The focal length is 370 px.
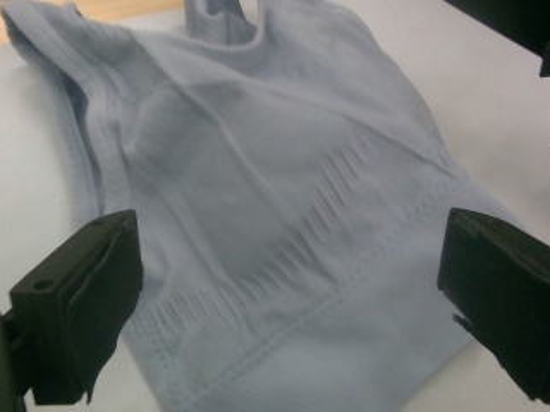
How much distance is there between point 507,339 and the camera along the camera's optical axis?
76 mm

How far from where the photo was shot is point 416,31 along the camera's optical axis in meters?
0.42

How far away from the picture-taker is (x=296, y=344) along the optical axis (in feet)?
0.60

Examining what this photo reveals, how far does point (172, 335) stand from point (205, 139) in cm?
10.6

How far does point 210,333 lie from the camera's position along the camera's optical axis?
177mm

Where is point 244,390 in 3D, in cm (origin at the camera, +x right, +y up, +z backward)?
(-1.4, -8.3, -16.6)

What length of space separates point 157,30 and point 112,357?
0.882ft

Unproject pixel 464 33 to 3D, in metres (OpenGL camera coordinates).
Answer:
(0.219, 0.200, -0.443)

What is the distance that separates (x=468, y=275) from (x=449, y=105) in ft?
0.99

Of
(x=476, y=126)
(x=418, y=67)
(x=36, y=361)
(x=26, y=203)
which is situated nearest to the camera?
(x=36, y=361)

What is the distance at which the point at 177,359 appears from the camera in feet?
0.55

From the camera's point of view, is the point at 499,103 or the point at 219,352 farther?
the point at 499,103

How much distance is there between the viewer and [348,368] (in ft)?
0.60

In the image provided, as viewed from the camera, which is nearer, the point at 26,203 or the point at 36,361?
the point at 36,361

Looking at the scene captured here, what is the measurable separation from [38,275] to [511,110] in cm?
41.0

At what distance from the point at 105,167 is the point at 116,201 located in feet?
0.07

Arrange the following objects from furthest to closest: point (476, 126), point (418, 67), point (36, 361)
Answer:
point (418, 67) > point (476, 126) > point (36, 361)

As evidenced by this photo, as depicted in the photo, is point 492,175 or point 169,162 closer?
point 169,162

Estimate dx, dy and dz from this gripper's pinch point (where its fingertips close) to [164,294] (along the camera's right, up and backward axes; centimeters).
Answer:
(-5.8, -3.6, -6.9)

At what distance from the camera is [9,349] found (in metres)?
0.06

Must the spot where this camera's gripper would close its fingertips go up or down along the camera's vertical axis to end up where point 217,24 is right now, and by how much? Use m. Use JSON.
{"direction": "up", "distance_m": 0.148}

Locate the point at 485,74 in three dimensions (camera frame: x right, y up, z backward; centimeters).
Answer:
(21.5, 13.5, -39.3)

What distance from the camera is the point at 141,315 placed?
0.571 ft

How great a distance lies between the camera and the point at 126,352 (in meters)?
0.16

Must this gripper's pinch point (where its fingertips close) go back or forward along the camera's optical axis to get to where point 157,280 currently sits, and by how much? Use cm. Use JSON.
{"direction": "forward", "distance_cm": 7.1}

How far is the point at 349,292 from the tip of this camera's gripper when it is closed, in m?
0.10

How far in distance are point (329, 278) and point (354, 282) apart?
1.5 cm
